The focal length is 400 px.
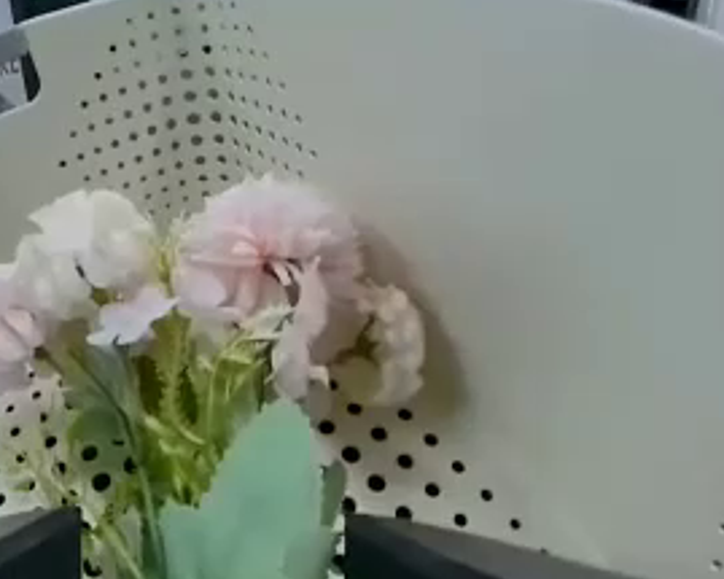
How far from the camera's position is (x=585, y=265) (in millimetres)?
103

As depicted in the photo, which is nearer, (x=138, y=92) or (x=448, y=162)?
(x=448, y=162)

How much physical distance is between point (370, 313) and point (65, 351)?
102mm

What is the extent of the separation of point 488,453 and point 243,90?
18.6 centimetres

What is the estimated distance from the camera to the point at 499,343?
0.446 ft

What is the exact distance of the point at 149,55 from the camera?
0.17 m

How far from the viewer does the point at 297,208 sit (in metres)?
0.13

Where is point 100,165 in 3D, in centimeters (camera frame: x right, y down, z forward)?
(-12.6, -6.6, 17.2)

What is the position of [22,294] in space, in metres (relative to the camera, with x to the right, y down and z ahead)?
(-0.097, 0.000, 0.091)

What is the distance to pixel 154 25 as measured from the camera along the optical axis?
16.0 centimetres

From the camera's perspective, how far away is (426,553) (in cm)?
6.7

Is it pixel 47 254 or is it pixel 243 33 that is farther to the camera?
pixel 243 33

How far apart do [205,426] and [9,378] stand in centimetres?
7.5

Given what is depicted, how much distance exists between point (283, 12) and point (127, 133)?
10.0cm

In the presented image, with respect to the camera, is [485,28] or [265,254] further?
[265,254]

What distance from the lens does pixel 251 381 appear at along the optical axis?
0.350ft

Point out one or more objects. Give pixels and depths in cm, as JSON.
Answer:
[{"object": "flowers", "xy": [197, 316], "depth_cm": 10.4}]

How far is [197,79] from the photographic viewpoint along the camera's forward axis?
18.4cm
